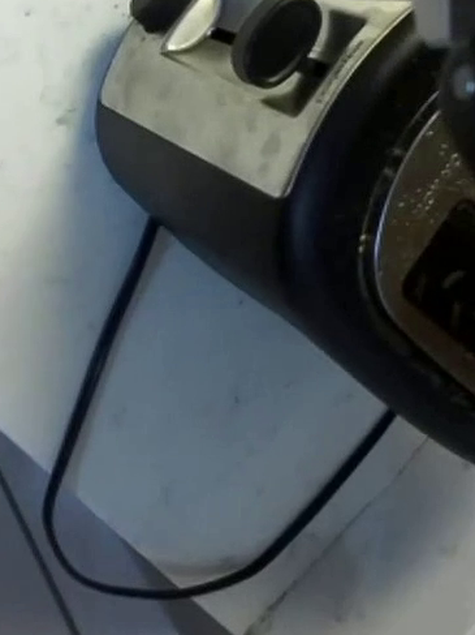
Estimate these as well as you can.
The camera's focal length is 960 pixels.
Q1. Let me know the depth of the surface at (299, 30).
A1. The camera is 12.2 inches from the surface at (299, 30).

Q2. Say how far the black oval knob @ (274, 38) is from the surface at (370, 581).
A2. ~15.1 inches

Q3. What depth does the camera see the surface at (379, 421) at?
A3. Roughly 23.9 inches from the viewpoint.

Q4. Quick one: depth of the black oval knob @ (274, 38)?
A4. 12.2 inches, roughly.

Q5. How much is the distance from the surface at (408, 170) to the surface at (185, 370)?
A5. Somewhere around 10.0 inches.

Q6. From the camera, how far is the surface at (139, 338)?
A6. 19.9 inches.

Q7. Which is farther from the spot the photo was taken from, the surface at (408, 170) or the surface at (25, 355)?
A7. The surface at (25, 355), by depth.

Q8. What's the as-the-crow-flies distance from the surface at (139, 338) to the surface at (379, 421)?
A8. My estimate is 7.1 inches.

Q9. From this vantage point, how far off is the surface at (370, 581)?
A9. 23.5 inches.

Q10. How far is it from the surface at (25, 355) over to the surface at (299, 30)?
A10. The distance is about 9.3 inches.

